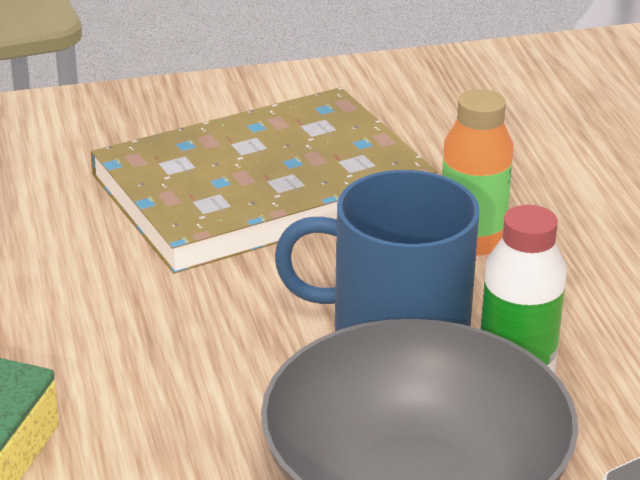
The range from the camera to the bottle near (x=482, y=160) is 104.9 centimetres.
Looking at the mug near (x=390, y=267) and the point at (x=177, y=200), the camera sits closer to the mug near (x=390, y=267).
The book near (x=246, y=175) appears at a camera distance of 113.0 centimetres.
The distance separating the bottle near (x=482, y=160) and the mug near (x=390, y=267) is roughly 13.4 centimetres.
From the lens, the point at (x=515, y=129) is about 122.6 centimetres away.
